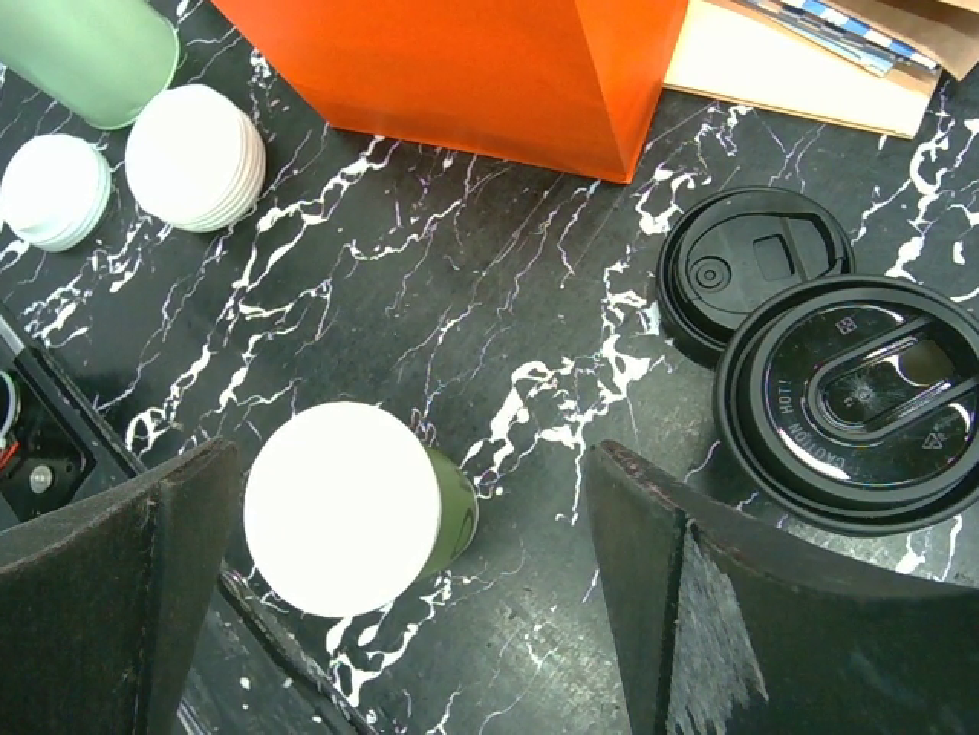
(1) Left or right: where is the black lid at 757,241 relative to the jaws?
Solution: Right.
(2) how far ahead along the gripper direction is the black lid at 757,241
Roughly is fine. Spell it out.
Solution: Six inches.
(3) Let me know the depth of the orange bag at 519,80. Roughly is fine. Spell it out.
Solution: Twelve inches.
(4) which way to nudge the arm for the orange bag at 519,80, left or right
Solution: Right.
